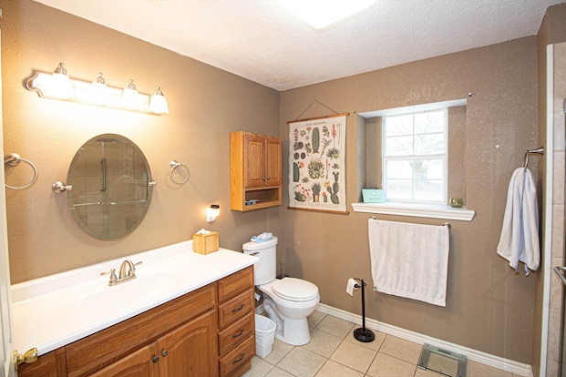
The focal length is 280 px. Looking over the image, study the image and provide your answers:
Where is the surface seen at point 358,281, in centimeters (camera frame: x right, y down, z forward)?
(71, 88, 259)

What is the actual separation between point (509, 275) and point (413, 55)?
6.08 feet

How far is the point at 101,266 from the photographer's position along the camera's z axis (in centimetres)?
172

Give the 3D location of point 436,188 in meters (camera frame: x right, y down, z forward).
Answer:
(1.42, 0.00, 2.54)

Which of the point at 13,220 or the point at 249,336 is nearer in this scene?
the point at 13,220

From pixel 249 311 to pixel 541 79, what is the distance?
2.56m

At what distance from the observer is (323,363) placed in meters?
2.19

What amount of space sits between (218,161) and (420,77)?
6.21 feet

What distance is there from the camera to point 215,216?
7.92 feet

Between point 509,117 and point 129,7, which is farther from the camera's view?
point 509,117

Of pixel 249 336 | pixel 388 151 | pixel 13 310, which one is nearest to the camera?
pixel 13 310

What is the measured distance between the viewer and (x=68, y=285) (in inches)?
63.0

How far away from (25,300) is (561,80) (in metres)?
3.19

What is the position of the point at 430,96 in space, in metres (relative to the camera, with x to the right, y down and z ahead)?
(1.24, -0.77, 2.29)

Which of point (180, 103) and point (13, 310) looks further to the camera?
point (180, 103)

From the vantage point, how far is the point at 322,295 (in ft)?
9.78

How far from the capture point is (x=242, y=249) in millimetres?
2665

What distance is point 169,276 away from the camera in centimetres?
181

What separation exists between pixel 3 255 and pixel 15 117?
0.91 metres

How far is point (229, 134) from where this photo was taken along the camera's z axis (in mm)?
2578

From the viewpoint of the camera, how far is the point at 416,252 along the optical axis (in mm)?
2366

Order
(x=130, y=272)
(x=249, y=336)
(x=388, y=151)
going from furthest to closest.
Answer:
(x=388, y=151)
(x=249, y=336)
(x=130, y=272)

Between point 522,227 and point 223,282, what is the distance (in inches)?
80.8
